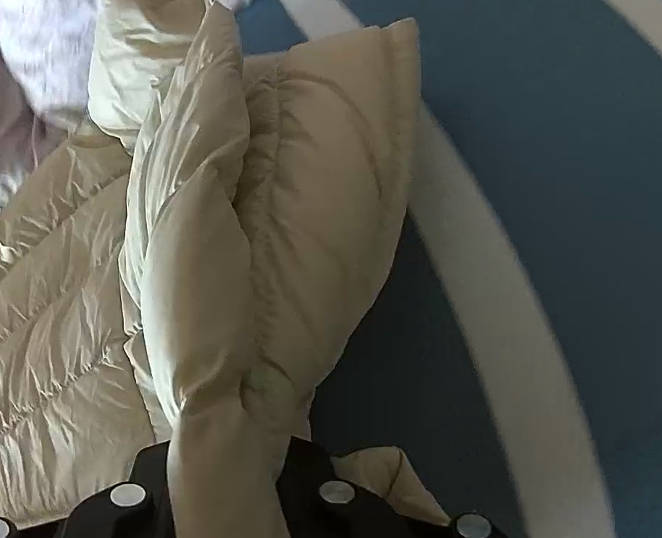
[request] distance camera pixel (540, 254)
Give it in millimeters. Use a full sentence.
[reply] The estimated depth of pixel (540, 254) from the camera is 112 mm.
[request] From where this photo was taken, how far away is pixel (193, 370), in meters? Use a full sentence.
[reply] Pixel (193, 370) appears at a camera distance of 0.074 m.
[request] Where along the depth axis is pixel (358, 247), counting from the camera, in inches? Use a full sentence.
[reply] The distance from the camera to pixel (358, 247) is 4.1 in.
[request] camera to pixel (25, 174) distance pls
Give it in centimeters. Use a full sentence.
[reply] The estimated depth of pixel (25, 174) from the camera is 29.2 cm.
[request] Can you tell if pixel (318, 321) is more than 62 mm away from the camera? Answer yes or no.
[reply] yes
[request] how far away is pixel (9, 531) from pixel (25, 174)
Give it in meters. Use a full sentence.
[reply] Pixel (25, 174) and pixel (9, 531) are 0.331 m apart.
